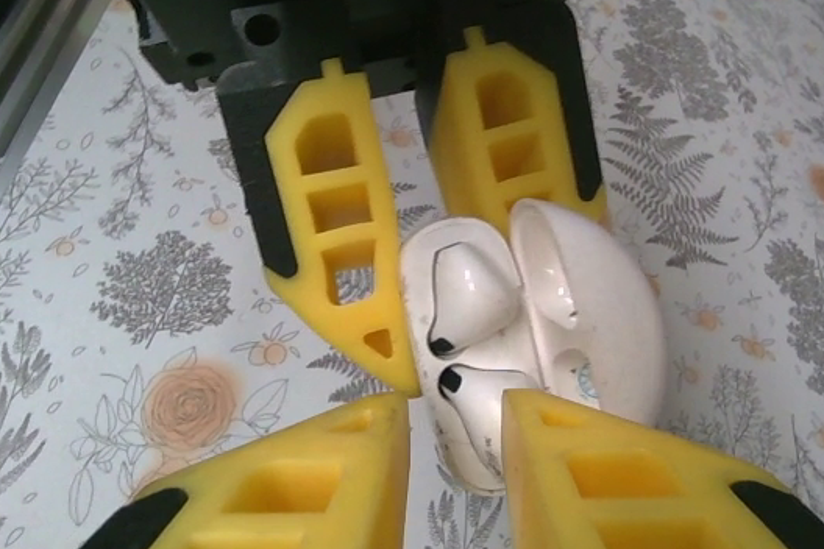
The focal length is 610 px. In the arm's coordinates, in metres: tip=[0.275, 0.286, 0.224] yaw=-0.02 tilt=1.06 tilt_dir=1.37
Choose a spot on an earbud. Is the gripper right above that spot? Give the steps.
Earbud: at (478, 301)
Where the gripper would land: (441, 431)
Error right in the picture ≈ 0.002 m
Error up in the picture ≈ 0.018 m
Picture right, in the arm's axes = (cos(yaw), sin(yaw)) = (cos(-0.02), sin(-0.02)) = (1.000, -0.020)
Picture up, in the arm's axes = (-sin(yaw), cos(yaw)) = (0.020, 1.000)
Move = error right × picture right + error up × picture up = 0.002 × (1.000, -0.020) + 0.018 × (0.020, 1.000) = (0.002, 0.018) m
New position = tip + move = (0.275, 0.286) + (0.002, 0.018) = (0.277, 0.304) m
Distance to move = √(0.002² + 0.018²) = 0.018 m
Lined up (within 0.02 m)? 0.018 < 0.02, so yes
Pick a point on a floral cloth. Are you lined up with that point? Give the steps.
Floral cloth: at (124, 348)
Where the gripper would land: (441, 431)
Error right in the picture ≈ -0.089 m
Error up in the picture ≈ 0.074 m
Picture right, in the arm's axes = (cos(yaw), sin(yaw)) = (cos(-0.02), sin(-0.02)) = (1.000, -0.020)
Picture up, in the arm's axes = (-sin(yaw), cos(yaw)) = (0.020, 1.000)
Move = error right × picture right + error up × picture up = -0.089 × (1.000, -0.020) + 0.074 × (0.020, 1.000) = (-0.088, 0.076) m
New position = tip + move = (0.275, 0.286) + (-0.088, 0.076) = (0.187, 0.362) m
Distance to move = √((-0.088)² + 0.076²) = 0.116 m
Lined up (within 0.02 m)? 0.116 ≥ 0.02, so no
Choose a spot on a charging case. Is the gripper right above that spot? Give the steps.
Charging case: at (581, 337)
Where the gripper would land: (441, 431)
Error right in the picture ≈ 0.016 m
Error up in the picture ≈ 0.010 m
Picture right, in the arm's axes = (cos(yaw), sin(yaw)) = (cos(-0.02), sin(-0.02)) = (1.000, -0.020)
Picture up, in the arm's axes = (-sin(yaw), cos(yaw)) = (0.020, 1.000)
Move = error right × picture right + error up × picture up = 0.016 × (1.000, -0.020) + 0.010 × (0.020, 1.000) = (0.016, 0.010) m
New position = tip + move = (0.275, 0.286) + (0.016, 0.010) = (0.291, 0.296) m
Distance to move = √(0.016² + 0.010²) = 0.019 m
Lined up (within 0.02 m)? 0.019 < 0.02, so yes
